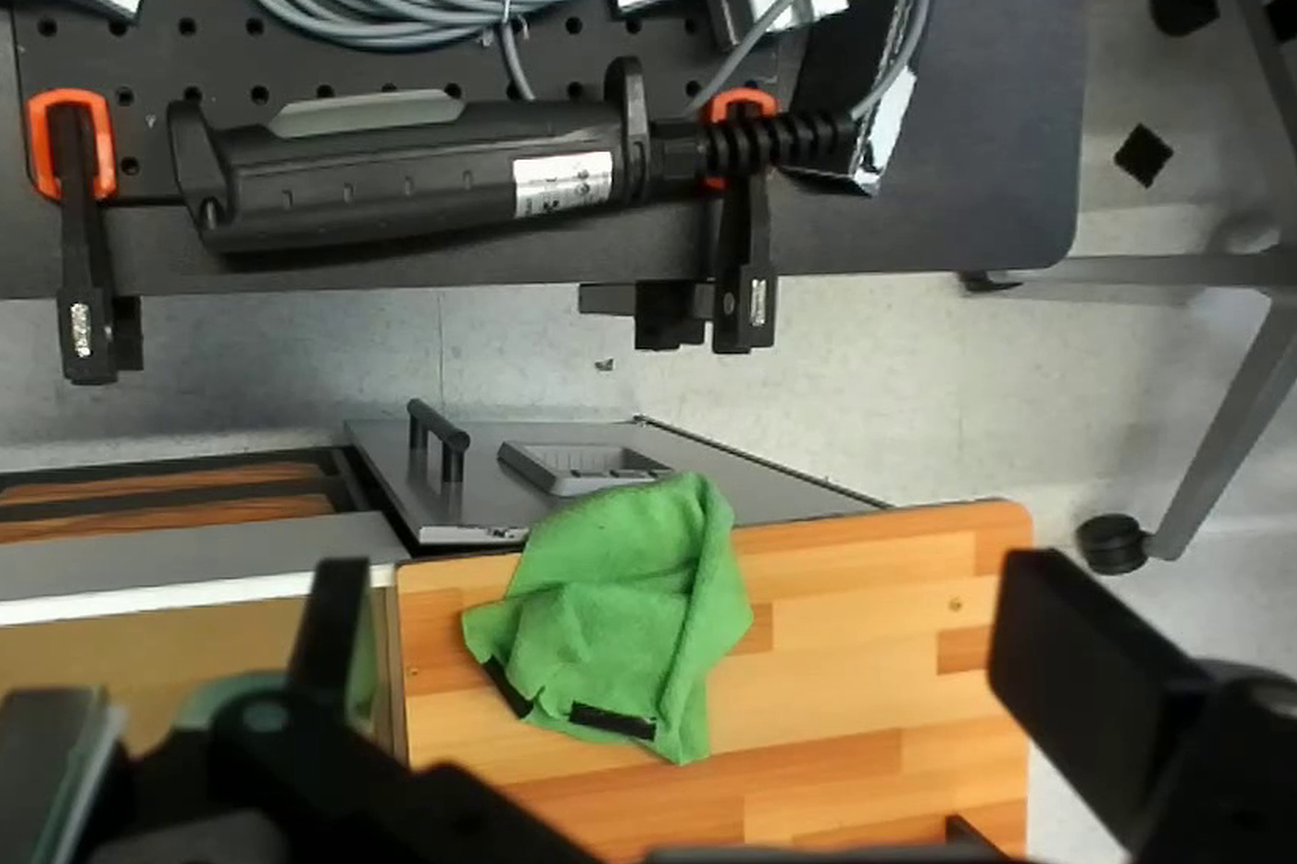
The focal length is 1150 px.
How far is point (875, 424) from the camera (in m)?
1.305
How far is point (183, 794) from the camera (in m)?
0.106
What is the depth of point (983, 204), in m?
0.539
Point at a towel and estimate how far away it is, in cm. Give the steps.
Pixel: (623, 615)
Endpoints: (569, 733), (651, 484)
Apparent span = √((651 - 569)² + (733 - 484)²) = 262 px
Real span ≈ 15.2 cm
Distance = focal length · real span / apparent span = 1150 · 15.2 / 262 = 66.7 cm
